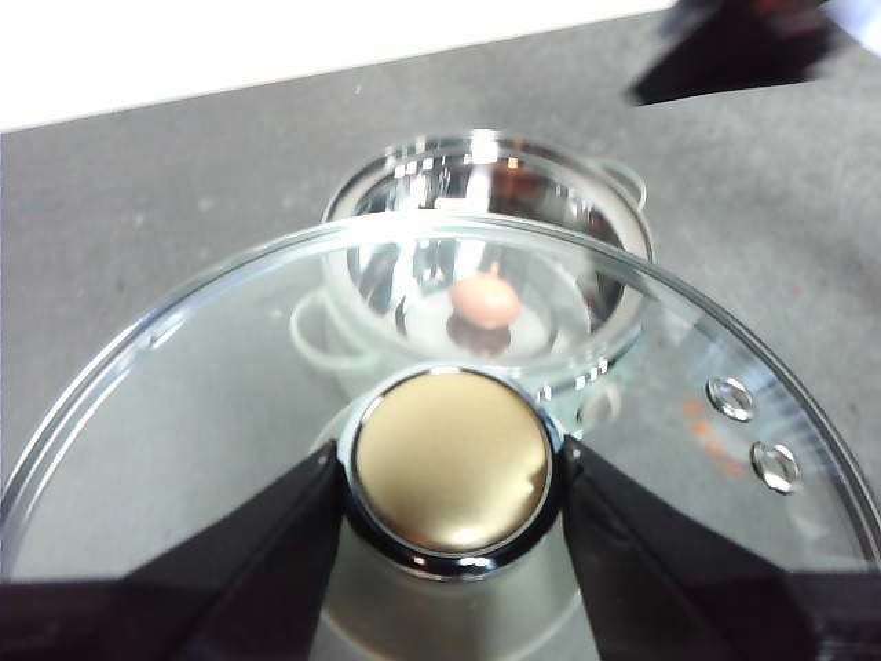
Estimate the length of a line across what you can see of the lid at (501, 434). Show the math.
Real size ≈ 21.5 cm
Edges: (36, 434), (834, 434)
Size in pixels = 834 - 36 = 798 px
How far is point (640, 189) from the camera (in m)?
0.514
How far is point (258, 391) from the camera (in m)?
0.495
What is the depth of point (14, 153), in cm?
66.9
